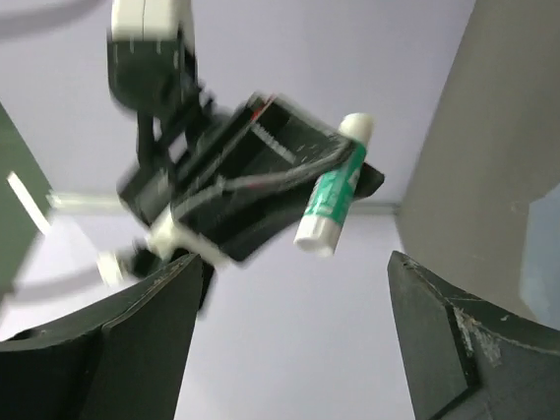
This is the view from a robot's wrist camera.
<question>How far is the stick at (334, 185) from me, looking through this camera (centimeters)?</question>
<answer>roughly 17.7 cm</answer>
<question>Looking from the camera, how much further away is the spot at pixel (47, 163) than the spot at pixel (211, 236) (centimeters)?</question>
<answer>roughly 65.9 cm</answer>
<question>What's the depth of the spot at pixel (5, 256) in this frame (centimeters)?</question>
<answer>roughly 163.8 cm</answer>
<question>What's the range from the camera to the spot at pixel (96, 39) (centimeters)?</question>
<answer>roughly 68.9 cm</answer>
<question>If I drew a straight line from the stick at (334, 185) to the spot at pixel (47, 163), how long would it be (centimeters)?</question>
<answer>roughly 93.0 cm</answer>
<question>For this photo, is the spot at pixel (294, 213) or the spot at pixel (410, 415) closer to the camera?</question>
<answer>the spot at pixel (294, 213)</answer>
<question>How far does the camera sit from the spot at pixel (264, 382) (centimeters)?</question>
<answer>roughly 76.3 cm</answer>
